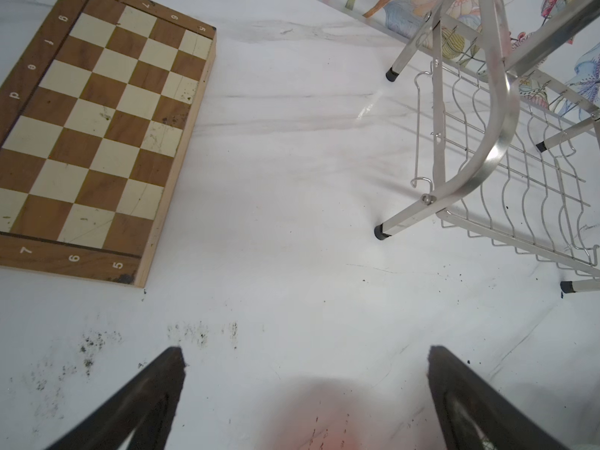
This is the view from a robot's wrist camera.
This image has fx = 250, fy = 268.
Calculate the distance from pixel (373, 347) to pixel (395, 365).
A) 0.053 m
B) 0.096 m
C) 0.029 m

C)

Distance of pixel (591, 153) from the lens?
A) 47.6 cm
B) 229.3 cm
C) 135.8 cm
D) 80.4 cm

A)

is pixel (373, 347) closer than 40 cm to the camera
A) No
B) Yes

B)

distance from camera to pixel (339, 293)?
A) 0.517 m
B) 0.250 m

B)

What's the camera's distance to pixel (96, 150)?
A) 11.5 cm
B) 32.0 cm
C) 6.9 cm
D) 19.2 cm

D)

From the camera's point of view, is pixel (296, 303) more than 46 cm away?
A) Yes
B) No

B)

